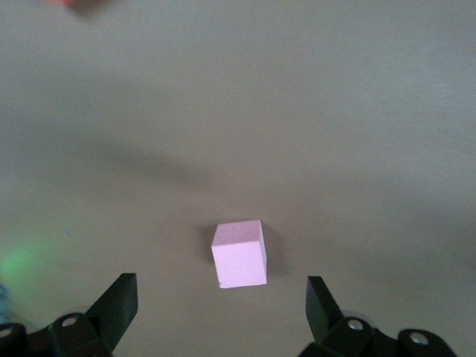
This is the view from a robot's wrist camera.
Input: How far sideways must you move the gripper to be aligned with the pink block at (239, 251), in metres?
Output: Right 0.009m
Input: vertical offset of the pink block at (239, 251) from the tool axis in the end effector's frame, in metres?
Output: Down 0.035m
